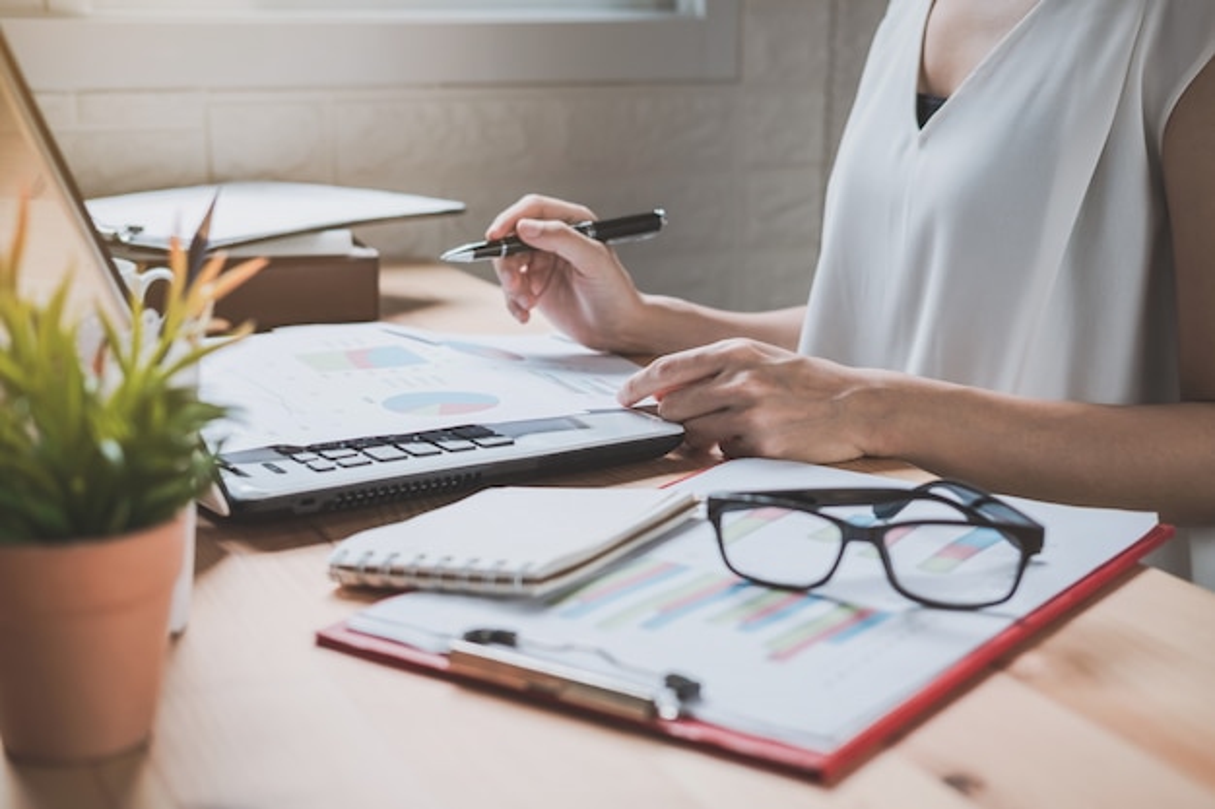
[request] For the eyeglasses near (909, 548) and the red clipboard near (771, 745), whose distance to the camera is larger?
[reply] eyeglasses
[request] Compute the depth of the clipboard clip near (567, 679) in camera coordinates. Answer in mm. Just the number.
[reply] 881
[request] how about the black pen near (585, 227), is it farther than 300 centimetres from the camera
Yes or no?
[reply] No
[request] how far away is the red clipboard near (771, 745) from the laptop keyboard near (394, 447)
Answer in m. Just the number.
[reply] 0.350
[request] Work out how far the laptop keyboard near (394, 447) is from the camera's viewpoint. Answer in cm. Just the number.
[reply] 113.4
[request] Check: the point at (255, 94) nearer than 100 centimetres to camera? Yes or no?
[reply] No
